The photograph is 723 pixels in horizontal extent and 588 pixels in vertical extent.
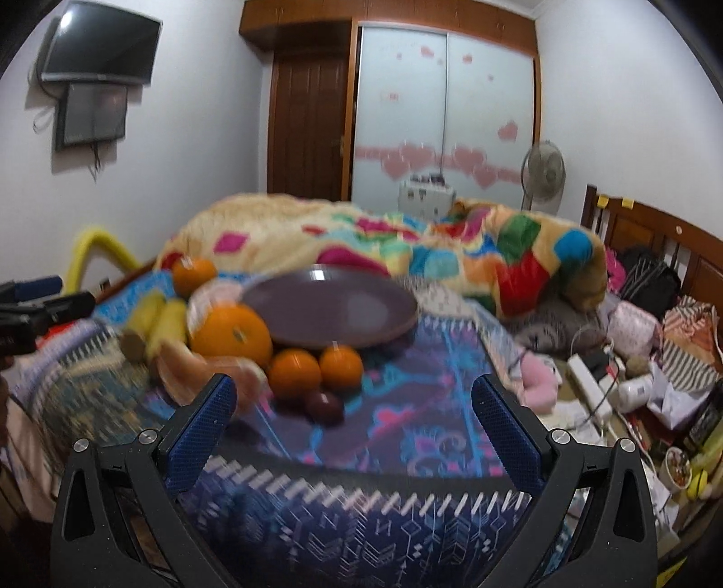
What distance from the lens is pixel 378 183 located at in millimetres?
2025

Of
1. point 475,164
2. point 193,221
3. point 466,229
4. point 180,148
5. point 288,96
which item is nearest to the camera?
point 193,221

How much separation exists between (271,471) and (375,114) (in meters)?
2.248

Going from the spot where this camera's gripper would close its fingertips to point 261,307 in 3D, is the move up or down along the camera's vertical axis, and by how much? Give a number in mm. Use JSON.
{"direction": "up", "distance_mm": 28}

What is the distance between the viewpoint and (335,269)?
1.276 feet

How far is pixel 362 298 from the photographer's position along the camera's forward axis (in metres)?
0.333

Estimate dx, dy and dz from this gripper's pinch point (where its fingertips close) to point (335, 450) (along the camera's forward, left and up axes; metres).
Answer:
(0.022, 0.012, -0.054)

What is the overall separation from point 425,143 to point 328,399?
2149 millimetres

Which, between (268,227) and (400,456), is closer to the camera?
(400,456)

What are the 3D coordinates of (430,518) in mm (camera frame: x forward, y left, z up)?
(109, -40, -114)

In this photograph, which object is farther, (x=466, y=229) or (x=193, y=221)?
(x=466, y=229)

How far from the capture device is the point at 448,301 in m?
0.342

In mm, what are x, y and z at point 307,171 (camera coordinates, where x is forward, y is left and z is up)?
(2576, 462, 1284)

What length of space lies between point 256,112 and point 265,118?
13.0cm

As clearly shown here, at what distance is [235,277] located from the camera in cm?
40.1

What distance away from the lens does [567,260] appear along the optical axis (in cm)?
47.7

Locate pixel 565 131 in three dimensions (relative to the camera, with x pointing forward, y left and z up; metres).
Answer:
(1.241, -1.464, 1.159)

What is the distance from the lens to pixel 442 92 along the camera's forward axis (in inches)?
63.68

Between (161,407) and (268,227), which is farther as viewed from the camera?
(268,227)

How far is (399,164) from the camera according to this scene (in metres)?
1.940

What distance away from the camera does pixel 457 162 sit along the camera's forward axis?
1852 millimetres

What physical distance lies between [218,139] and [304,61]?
4.294ft

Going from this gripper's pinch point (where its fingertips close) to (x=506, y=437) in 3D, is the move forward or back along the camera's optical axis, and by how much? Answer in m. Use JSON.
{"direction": "back", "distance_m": 0.052}

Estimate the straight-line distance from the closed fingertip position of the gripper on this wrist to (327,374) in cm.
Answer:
7.0

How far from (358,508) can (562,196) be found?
6.891ft

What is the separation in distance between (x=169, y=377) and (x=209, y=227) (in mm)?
695

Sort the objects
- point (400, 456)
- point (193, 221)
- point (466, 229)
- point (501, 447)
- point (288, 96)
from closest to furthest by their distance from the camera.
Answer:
point (501, 447) → point (400, 456) → point (193, 221) → point (466, 229) → point (288, 96)
